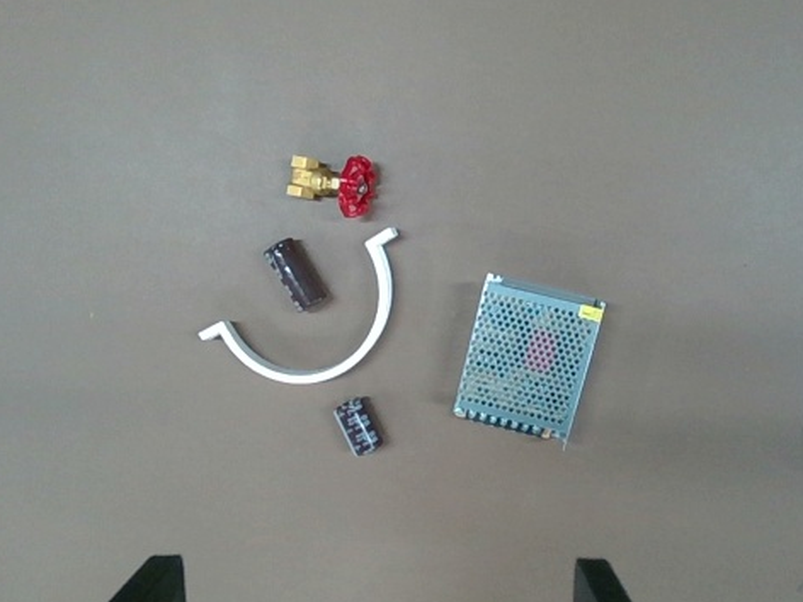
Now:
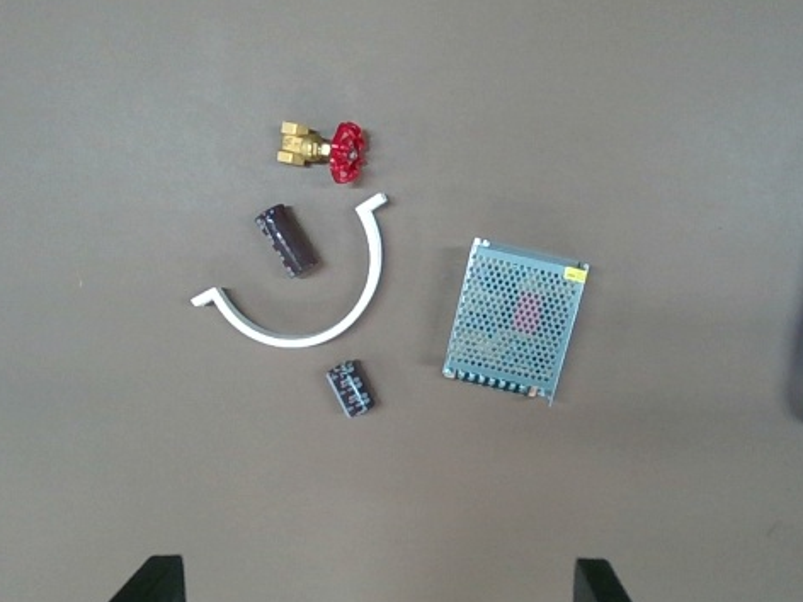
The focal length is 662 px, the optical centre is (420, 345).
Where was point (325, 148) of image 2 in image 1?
[335, 182]
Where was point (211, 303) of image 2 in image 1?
[219, 337]
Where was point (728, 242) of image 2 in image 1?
[754, 280]
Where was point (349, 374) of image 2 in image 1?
[357, 412]
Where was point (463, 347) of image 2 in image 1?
[474, 386]
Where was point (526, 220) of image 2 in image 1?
[541, 255]
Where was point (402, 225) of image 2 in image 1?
[413, 260]
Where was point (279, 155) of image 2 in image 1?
[289, 189]
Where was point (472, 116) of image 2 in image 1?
[485, 149]
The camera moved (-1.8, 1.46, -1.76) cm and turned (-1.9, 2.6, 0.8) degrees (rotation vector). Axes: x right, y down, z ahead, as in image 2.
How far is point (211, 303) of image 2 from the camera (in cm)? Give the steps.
Same point in image 1: (219, 337)
Lens distortion: small
Without the rotation = (219, 337) rotated by (1.9, -2.6, -0.8) degrees = (185, 318)
Parallax in x = 185 - 211 = -26 px
Pixels from centre = 185 - 420 = -235 px
Depth = (focal length * move right - pixels from centre * move ahead) / parallax = (662 * (-1.8) - (-235) * (-1.76)) / (-26) = (-1191.6 - 413.6) / (-26) = -1605.2 / (-26) = 61.7 cm
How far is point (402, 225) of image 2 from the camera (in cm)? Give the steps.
Same point in image 1: (413, 260)
Lens distortion: small
Without the rotation = (413, 260) rotated by (1.9, -2.6, -0.8) degrees = (381, 238)
Parallax in x = 381 - 402 = -21 px
Pixels from centre = 381 - 420 = -39 px
Depth = (focal length * move right - pixels from centre * move ahead) / parallax = (662 * (-1.8) - (-39) * (-1.76)) / (-21) = (-1191.6 - 68.64) / (-21) = -1260.24 / (-21) = 60.0 cm
